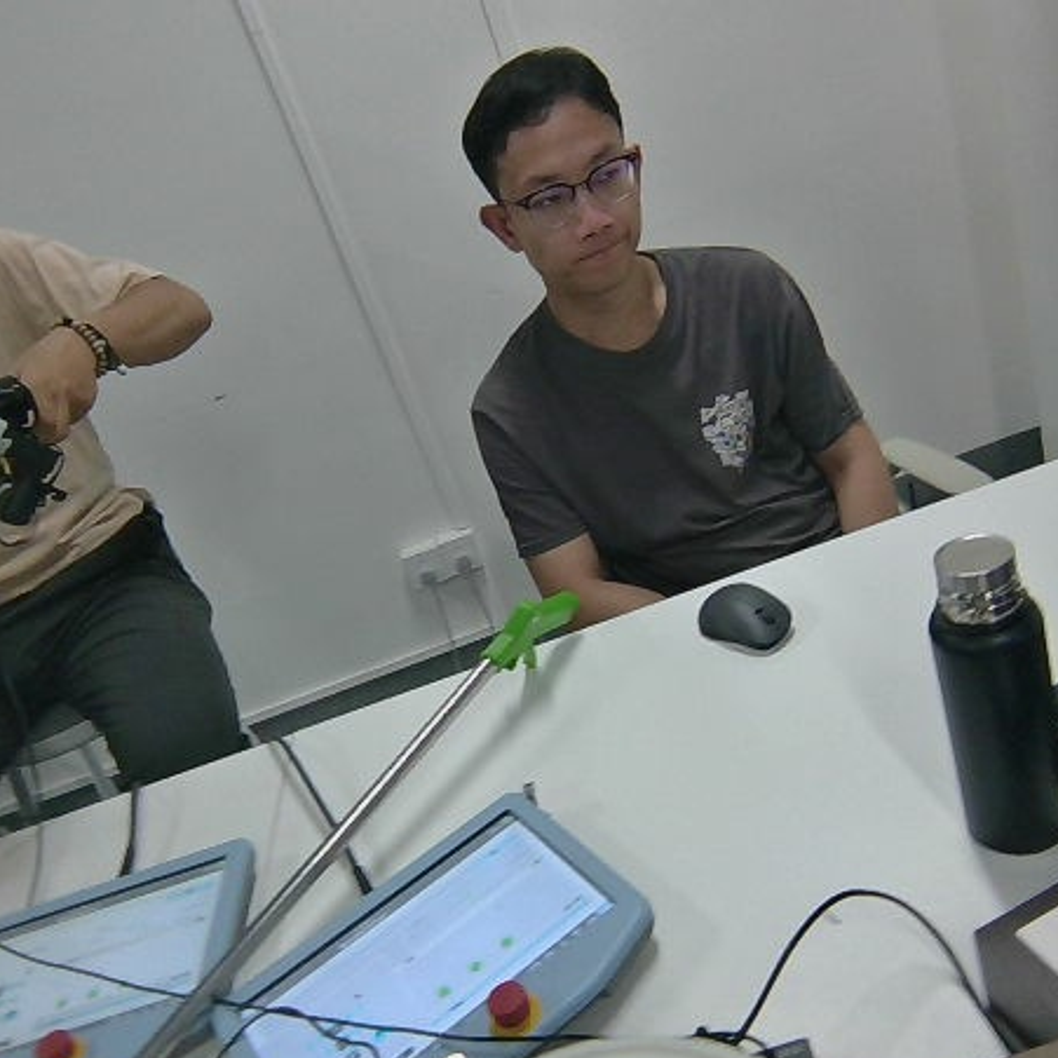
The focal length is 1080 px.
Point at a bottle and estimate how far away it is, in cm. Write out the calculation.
Location: (988, 634)
Opposite edges: (945, 702), (1051, 686)
Size in the image = √((1051 − 945)² + (702 − 686)²) = 107 px
Real size ≈ 6.5 cm
Distance = focal length × real size ÷ size in the image = 1080 × 6.5 ÷ 107 = 65.6 cm
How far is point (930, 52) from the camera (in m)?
2.144
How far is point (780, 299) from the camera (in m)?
1.340
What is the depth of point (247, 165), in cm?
207.7
